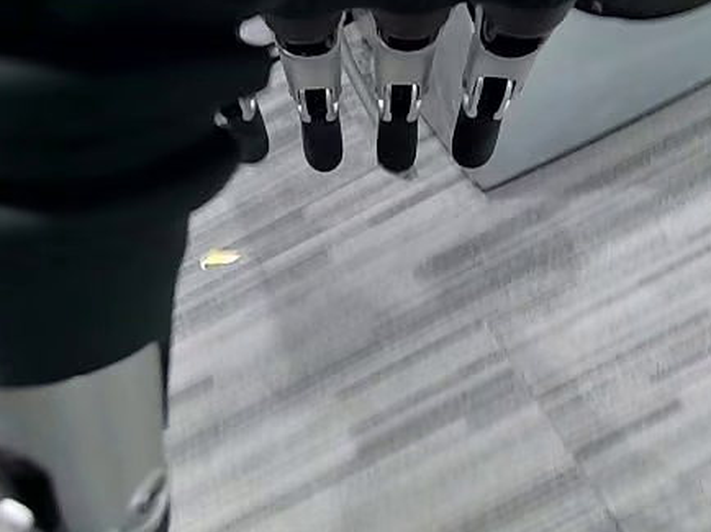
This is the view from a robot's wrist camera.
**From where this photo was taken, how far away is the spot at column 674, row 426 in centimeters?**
55.8 cm.

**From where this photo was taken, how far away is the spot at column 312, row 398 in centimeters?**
67.7 cm.

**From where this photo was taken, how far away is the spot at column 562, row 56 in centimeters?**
57.2 cm.

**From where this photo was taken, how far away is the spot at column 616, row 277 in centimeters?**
65.0 cm.

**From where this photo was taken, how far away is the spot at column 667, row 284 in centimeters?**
63.0 cm.

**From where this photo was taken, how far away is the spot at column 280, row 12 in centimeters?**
9.0 cm.

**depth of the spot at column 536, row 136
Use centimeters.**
67.5 cm.

